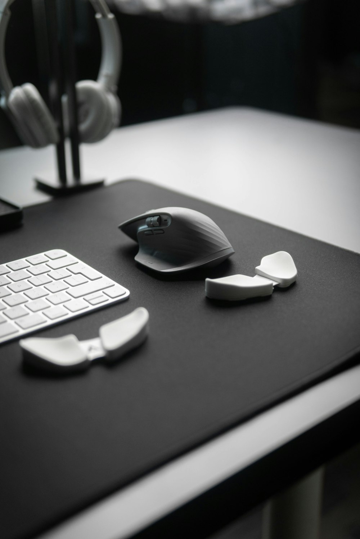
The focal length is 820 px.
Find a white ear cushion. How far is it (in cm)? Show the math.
Pixel: (32, 116)
Edge pixels: (17, 86), (46, 145)
Apparent size = √((46 - 17)² + (145 - 86)²) = 66 px
Physical size ≈ 8.3 cm
Distance = focal length · physical size / apparent size = 820 · 8.3 / 66 = 103.1 cm
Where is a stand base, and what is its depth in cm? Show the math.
Pixel: (67, 187)
Edge pixels: (36, 187), (103, 184)
Apparent size = √((103 - 36)² + (187 - 184)²) = 67 px
Physical size ≈ 9.0 cm
Distance = focal length · physical size / apparent size = 820 · 9.0 / 67 = 110.1 cm
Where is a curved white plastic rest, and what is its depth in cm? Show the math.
Pixel: (89, 349)
Edge pixels: (25, 362), (148, 328)
Apparent size = √((148 - 25)² + (362 - 328)²) = 128 px
Physical size ≈ 10.6 cm
Distance = focal length · physical size / apparent size = 820 · 10.6 / 128 = 67.9 cm
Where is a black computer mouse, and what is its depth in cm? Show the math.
Pixel: (177, 240)
Edge pixels: (118, 227), (233, 249)
Apparent size = √((233 - 118)² + (249 - 227)²) = 117 px
Physical size ≈ 11.7 cm
Distance = focal length · physical size / apparent size = 820 · 11.7 / 117 = 82.0 cm
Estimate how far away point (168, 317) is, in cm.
74.7
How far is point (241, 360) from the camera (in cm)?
68.7
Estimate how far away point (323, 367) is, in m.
0.679
